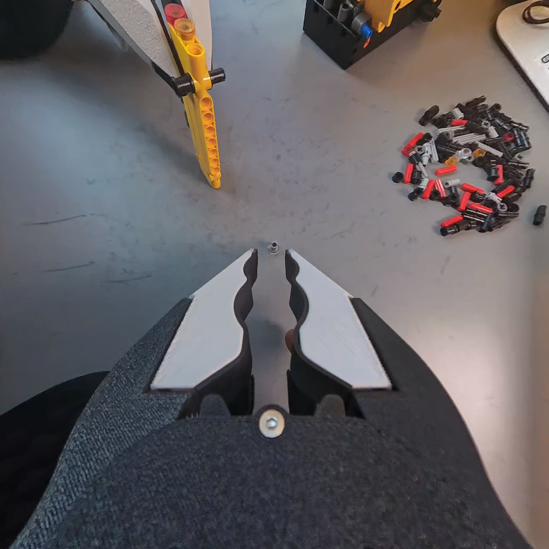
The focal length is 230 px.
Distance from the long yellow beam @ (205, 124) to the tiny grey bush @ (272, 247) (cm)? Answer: 8.2 cm
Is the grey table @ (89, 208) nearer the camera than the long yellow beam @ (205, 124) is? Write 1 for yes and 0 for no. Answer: 0
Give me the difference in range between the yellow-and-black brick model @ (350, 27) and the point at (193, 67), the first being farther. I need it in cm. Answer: 8.3 cm
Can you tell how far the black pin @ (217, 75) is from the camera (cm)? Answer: 10.5 cm
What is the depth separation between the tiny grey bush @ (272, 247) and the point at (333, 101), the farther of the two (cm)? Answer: 2.9 cm
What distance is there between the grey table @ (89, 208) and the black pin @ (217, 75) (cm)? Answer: 13.5 cm
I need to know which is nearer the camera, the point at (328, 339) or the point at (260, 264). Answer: The point at (328, 339)
